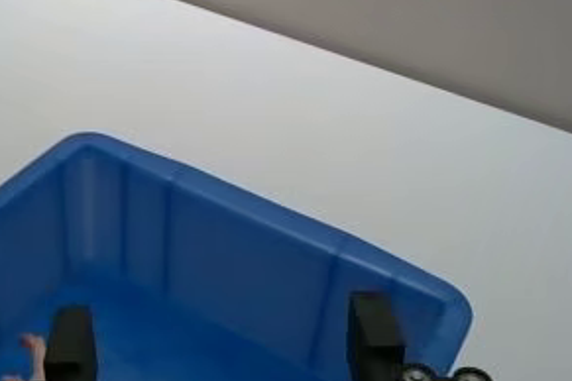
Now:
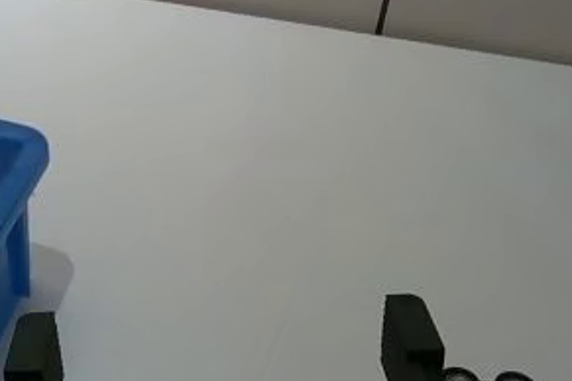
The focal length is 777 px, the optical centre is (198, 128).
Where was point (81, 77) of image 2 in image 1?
[455, 199]
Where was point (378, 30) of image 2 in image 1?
out of view
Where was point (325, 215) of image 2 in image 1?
out of view
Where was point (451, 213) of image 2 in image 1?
out of view
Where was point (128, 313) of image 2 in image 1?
out of view
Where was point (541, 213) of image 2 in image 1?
out of view
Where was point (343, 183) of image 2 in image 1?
out of view
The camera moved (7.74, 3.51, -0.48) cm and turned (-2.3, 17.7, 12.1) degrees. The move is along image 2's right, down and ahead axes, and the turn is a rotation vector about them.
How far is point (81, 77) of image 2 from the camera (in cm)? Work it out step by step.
In image 1: (455, 199)
Lens distortion: small
Corrected for the turn = (455, 199) rotated by (2.3, -17.7, -12.1) degrees = (213, 137)
Shift in x = 213 - 81 = 132 px
Pixels from centre = 213 - 198 = 15 px
Depth = (focal length * move right - pixels from centre * move ahead) / shift = (777 * 7.74 - 15 * (-0.48)) / 132 = (6013.98 - (-7.2)) / 132 = 6021.18 / 132 = 45.6 cm
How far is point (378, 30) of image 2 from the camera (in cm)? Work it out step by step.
In image 1: out of view, so can't triangulate
Depth ≈ 53.6 cm
